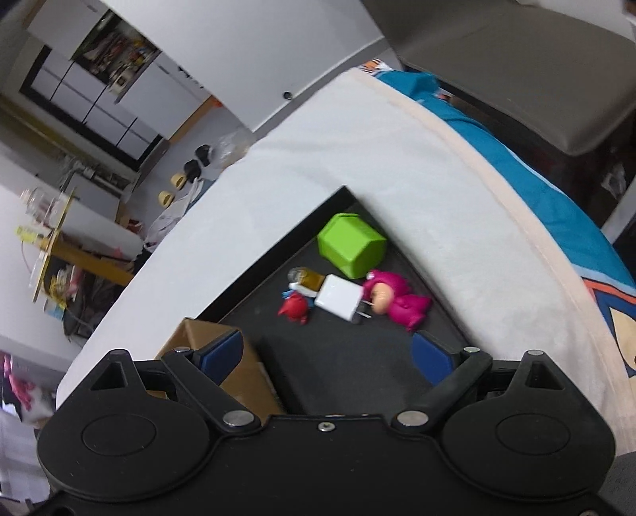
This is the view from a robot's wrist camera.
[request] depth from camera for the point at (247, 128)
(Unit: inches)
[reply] 51 inches
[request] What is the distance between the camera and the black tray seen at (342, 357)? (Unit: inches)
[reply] 11 inches
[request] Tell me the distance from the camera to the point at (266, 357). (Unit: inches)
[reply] 12 inches
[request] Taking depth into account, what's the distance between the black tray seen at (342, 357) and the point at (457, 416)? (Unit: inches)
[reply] 9 inches
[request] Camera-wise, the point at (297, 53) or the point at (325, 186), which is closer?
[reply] the point at (325, 186)
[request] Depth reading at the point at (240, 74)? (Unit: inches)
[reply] 42 inches
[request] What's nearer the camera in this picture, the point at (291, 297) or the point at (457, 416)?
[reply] the point at (457, 416)
